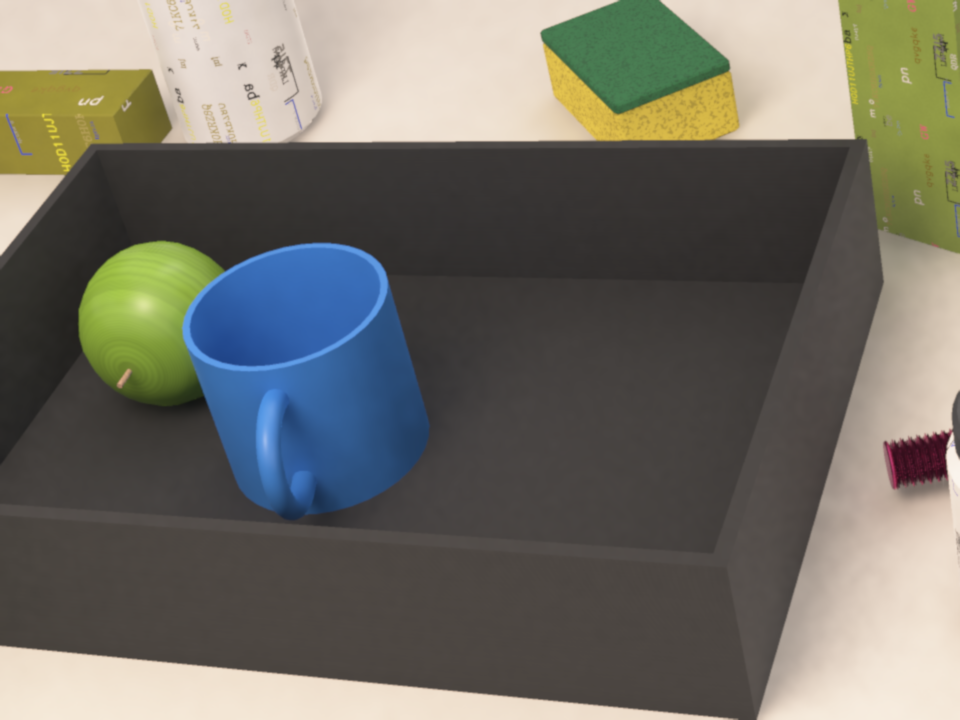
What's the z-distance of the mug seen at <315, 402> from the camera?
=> 84.4 centimeters
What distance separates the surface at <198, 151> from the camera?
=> 99.8 centimeters
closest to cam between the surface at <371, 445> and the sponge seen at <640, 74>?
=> the surface at <371, 445>
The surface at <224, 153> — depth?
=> 99.3 centimeters
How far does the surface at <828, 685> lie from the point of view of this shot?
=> 74.7 centimeters
